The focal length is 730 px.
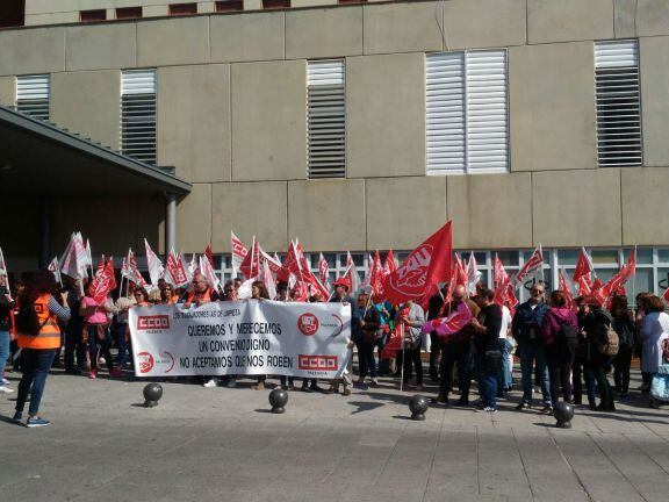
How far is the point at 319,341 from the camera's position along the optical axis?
12.5m

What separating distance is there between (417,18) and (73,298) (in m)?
12.5

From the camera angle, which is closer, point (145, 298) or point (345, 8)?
point (145, 298)

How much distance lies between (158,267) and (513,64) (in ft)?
36.6

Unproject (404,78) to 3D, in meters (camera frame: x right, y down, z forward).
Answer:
(1.99, -4.89, 20.78)

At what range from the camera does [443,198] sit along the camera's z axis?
66.8 feet

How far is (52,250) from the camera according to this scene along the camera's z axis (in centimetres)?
2222

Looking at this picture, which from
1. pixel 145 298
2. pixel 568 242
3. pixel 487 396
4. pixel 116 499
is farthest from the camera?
pixel 568 242

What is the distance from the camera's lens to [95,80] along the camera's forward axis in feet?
73.4

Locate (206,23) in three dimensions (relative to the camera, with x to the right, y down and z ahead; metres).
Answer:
(-3.85, -6.80, 21.95)

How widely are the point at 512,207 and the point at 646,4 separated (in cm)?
660

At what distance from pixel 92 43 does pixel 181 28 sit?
2892 millimetres

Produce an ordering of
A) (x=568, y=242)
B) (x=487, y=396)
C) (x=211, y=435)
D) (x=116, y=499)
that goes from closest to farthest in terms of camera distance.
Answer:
(x=116, y=499)
(x=211, y=435)
(x=487, y=396)
(x=568, y=242)

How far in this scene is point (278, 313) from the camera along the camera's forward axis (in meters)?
12.8

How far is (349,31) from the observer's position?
69.5ft

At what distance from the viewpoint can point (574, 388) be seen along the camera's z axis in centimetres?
1222

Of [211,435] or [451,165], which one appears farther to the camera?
[451,165]

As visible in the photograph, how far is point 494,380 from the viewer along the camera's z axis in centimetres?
1118

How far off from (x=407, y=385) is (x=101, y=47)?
48.8 ft

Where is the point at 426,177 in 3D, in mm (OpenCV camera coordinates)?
(2585, -2066, 20516)

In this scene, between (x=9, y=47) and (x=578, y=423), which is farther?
(x=9, y=47)

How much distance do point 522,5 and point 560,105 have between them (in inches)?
120

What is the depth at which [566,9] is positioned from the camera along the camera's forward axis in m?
20.2
